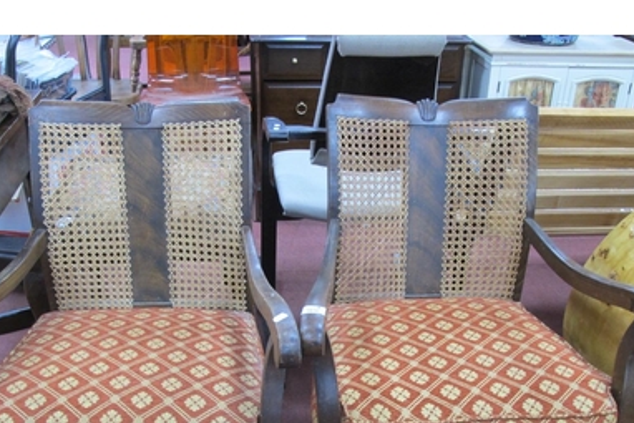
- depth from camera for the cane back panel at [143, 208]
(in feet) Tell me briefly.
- Estimated at 6.8 ft.
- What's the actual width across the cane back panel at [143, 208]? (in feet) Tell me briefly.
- Roughly 1.5 ft.
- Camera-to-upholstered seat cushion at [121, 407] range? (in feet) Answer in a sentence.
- It's roughly 5.7 ft from the lens.
